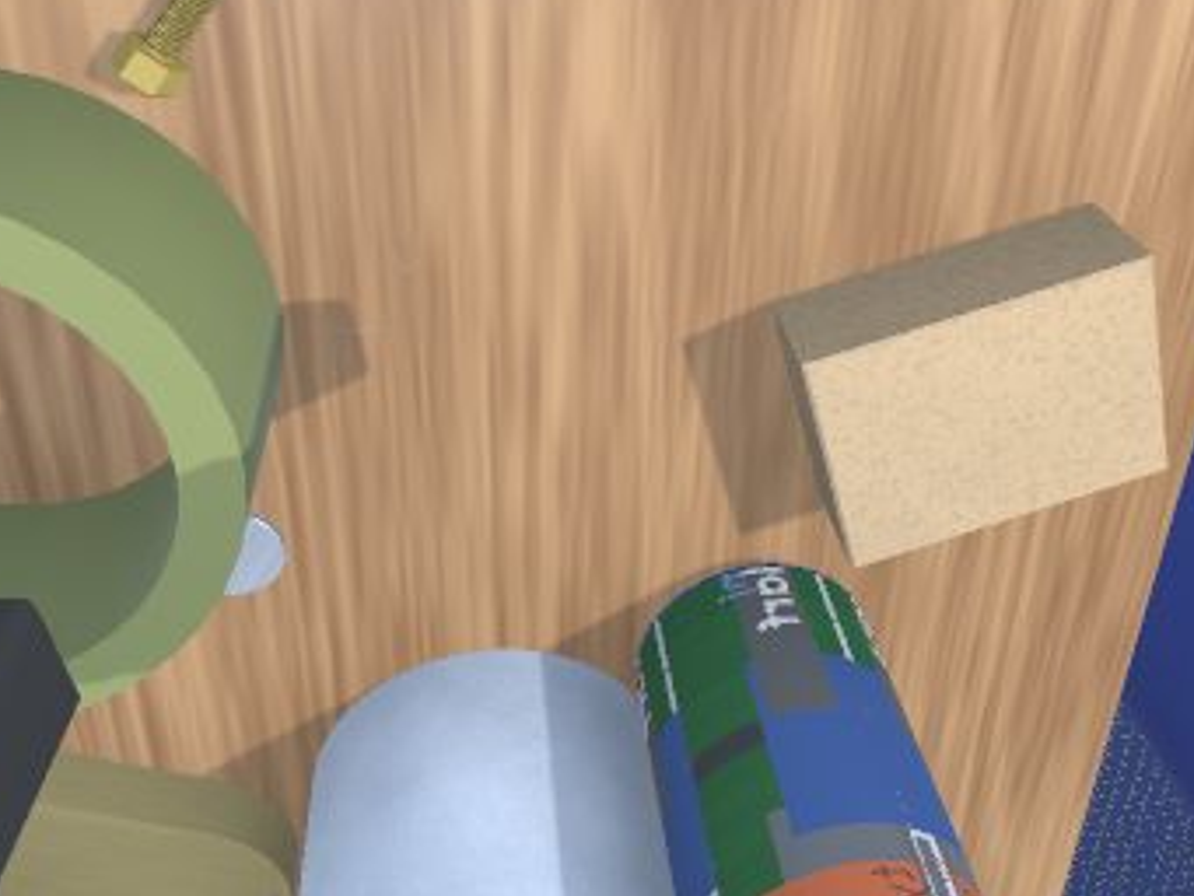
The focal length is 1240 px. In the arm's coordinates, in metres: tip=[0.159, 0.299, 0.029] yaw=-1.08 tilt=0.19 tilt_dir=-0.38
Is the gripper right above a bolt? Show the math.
Bolt: at (183, 15)
Spot straight below the gripper: (571, 130)
Offset right in the picture ≈ -0.059 m
Offset up in the picture ≈ 0.026 m
Picture right, in the arm's axes = (cos(yaw), sin(yaw)) = (cos(-1.08), sin(-1.08)) = (0.471, -0.882)
Picture up, in the arm's axes = (-sin(yaw), cos(yaw)) = (0.882, 0.471)
Move = offset right × picture right + offset up × picture up = -0.059 × (0.471, -0.882) + 0.026 × (0.882, 0.471) = (-0.005, 0.064) m
Goal = tip + move = (0.159, 0.299) + (-0.005, 0.064) = (0.154, 0.363) m
Length of the move = √((-0.005)² + 0.064²) = 0.064 m
Lined up (within 0.02 m)? 0.064 ≥ 0.02, so no
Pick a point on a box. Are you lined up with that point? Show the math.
Box: at (978, 383)
Spot straight below the gripper: (571, 130)
Offset right in the picture ≈ 0.069 m
Offset up in the picture ≈ -0.045 m
Picture right, in the arm's axes = (cos(yaw), sin(yaw)) = (cos(-1.08), sin(-1.08)) = (0.471, -0.882)
Picture up, in the arm's axes = (-sin(yaw), cos(yaw)) = (0.882, 0.471)
Move = offset right × picture right + offset up × picture up = 0.069 × (0.471, -0.882) + (-0.045) × (0.882, 0.471) = (-0.007, -0.082) m
Goal = tip + move = (0.159, 0.299) + (-0.007, -0.082) = (0.152, 0.217) m
Length of the move = √((-0.007)² + (-0.082)²) = 0.082 m
Lined up (within 0.02 m)? 0.082 ≥ 0.02, so no
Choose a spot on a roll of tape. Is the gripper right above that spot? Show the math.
Roll of tape: at (43, 232)
Spot straight below the gripper: (571, 130)
Offset right in the picture ≈ -0.072 m
Offset up in the picture ≈ 0.009 m (measured parallel to the ground, though from here the point appears below the landing spot)
Picture right, in the arm's axes = (cos(yaw), sin(yaw)) = (cos(-1.08), sin(-1.08)) = (0.471, -0.882)
Picture up, in the arm's axes = (-sin(yaw), cos(yaw)) = (0.882, 0.471)
Move = offset right × picture right + offset up × picture up = -0.072 × (0.471, -0.882) + 0.009 × (0.882, 0.471) = (-0.026, 0.068) m
Goal = tip + move = (0.159, 0.299) + (-0.026, 0.068) = (0.133, 0.367) m
Length of the move = √((-0.026)² + 0.068²) = 0.073 m
Lined up (within 0.02 m)? 0.073 ≥ 0.02, so no
